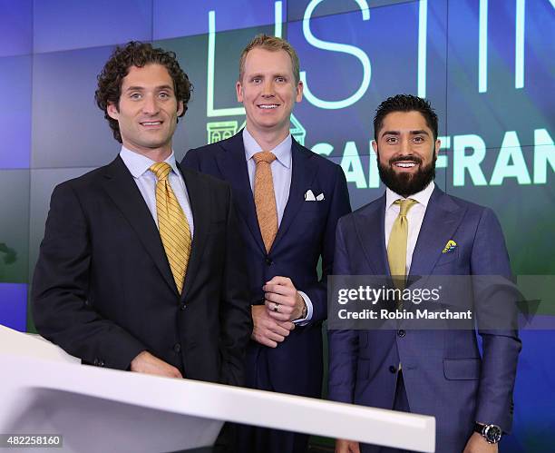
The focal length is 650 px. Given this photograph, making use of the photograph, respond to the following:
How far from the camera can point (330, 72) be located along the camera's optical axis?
163 inches

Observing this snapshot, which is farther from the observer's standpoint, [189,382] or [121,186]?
[121,186]

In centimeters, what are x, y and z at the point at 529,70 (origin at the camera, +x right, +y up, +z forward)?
(139, 86, 359)

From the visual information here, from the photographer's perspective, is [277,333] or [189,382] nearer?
[189,382]

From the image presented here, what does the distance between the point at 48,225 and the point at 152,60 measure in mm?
585

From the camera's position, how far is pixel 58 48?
518 centimetres

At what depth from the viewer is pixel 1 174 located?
17.1 ft

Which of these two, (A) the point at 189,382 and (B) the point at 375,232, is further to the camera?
(B) the point at 375,232

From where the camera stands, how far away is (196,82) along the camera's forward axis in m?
4.61

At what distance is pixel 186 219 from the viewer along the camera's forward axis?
5.88 feet

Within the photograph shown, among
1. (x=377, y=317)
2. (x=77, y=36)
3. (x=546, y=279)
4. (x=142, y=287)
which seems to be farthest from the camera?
(x=77, y=36)

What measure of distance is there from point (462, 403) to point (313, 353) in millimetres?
586

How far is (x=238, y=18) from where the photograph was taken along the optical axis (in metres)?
4.48

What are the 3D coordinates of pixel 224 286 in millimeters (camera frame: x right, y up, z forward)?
(-154, -174, 1891)

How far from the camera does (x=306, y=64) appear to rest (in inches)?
166

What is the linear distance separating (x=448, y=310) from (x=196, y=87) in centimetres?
316

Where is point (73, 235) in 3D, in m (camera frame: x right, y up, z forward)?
(-0.52, -0.02, 1.65)

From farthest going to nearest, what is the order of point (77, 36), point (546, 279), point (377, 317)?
1. point (77, 36)
2. point (546, 279)
3. point (377, 317)

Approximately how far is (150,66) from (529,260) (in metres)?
2.55

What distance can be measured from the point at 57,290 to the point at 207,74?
10.5 ft

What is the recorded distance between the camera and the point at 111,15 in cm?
502

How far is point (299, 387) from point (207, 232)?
2.45 ft

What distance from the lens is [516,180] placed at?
361cm
